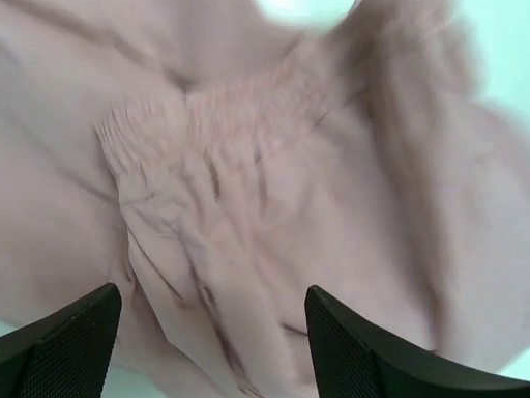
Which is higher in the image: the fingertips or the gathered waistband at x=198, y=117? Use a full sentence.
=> In the image, the gathered waistband at x=198, y=117 appears higher than the fingertips.
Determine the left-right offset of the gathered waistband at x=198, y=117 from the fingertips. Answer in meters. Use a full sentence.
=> The sideways correction needed to align the end effector with the gathered waistband at x=198, y=117 is 0.013 meters left.
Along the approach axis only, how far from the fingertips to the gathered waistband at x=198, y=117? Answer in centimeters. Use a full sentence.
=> Along where the gripper points, the separation between its tips and the gathered waistband at x=198, y=117 is 13.8 centimeters.
